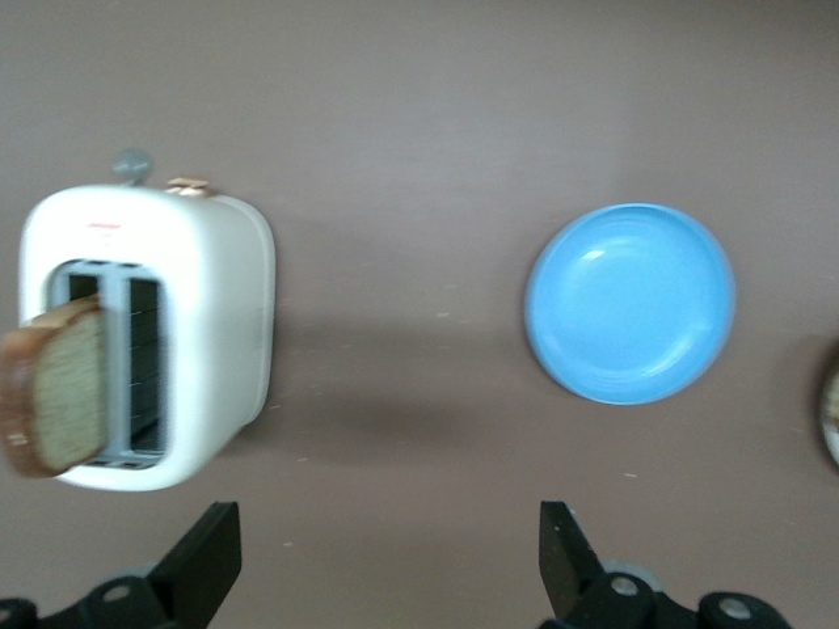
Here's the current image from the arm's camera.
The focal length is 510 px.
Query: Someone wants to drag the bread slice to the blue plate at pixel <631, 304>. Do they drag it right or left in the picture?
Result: right
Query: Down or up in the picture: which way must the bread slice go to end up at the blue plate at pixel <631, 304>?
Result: up
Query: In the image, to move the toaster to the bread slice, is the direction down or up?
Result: down
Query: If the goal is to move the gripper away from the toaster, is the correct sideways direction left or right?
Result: right
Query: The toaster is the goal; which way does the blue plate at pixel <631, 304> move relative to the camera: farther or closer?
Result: closer
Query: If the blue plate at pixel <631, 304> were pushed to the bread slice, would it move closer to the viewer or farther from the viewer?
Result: closer
